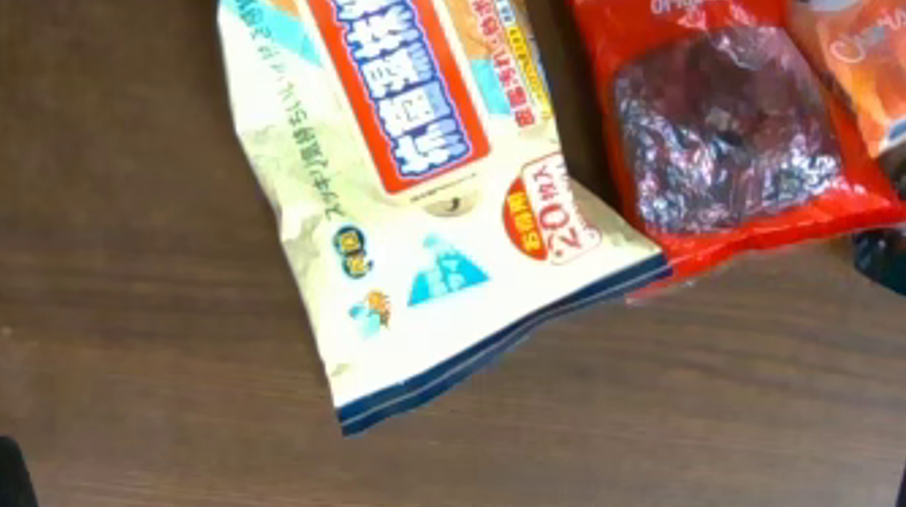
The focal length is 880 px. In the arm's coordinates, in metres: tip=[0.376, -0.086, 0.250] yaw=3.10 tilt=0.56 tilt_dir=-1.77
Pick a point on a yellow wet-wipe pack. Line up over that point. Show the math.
Yellow wet-wipe pack: pixel (451, 239)
Spot straight below the gripper: (408, 318)
Gap right in the picture: about 0.016 m
Gap up in the picture: about 0.030 m
Picture right, in the arm's axes = (cos(yaw), sin(yaw)) = (cos(3.10), sin(3.10)) = (-0.999, 0.042)
Picture up, in the arm's axes = (-sin(yaw), cos(yaw)) = (-0.042, -0.999)
Move = gap right * picture right + gap up * picture up = 0.016 * (-0.999, 0.042) + 0.030 * (-0.042, -0.999) = (-0.017, -0.029) m
Goal = tip + move = (0.376, -0.086) + (-0.017, -0.029) = (0.359, -0.115) m
Length of the move = sqrt((-0.017)^2 + (-0.029)^2) = 0.034 m
Lined up before the move (within 0.02 m)? 0.034 >= 0.02, so no
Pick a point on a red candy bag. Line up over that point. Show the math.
Red candy bag: pixel (747, 169)
Spot straight below the gripper: (408, 318)
Gap right in the picture: about 0.124 m
Gap up in the picture: about 0.056 m
Picture right, in the arm's axes = (cos(yaw), sin(yaw)) = (cos(3.10), sin(3.10)) = (-0.999, 0.042)
Picture up, in the arm's axes = (-sin(yaw), cos(yaw)) = (-0.042, -0.999)
Move = gap right * picture right + gap up * picture up = 0.124 * (-0.999, 0.042) + 0.056 * (-0.042, -0.999) = (-0.126, -0.051) m
Goal = tip + move = (0.376, -0.086) + (-0.126, -0.051) = (0.250, -0.137) m
Length of the move = sqrt((-0.126)^2 + (-0.051)^2) = 0.136 m
Lined up before the move (within 0.02 m)? 0.136 >= 0.02, so no
